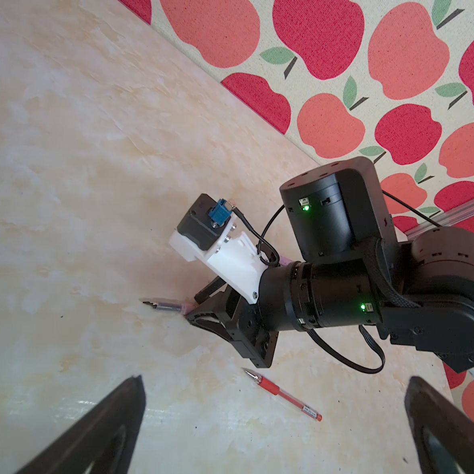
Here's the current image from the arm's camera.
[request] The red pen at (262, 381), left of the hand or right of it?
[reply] left
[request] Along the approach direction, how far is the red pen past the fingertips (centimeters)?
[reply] 16.0 cm
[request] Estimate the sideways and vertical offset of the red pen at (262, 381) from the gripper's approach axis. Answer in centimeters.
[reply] 1.1 cm to the left, 21.2 cm down
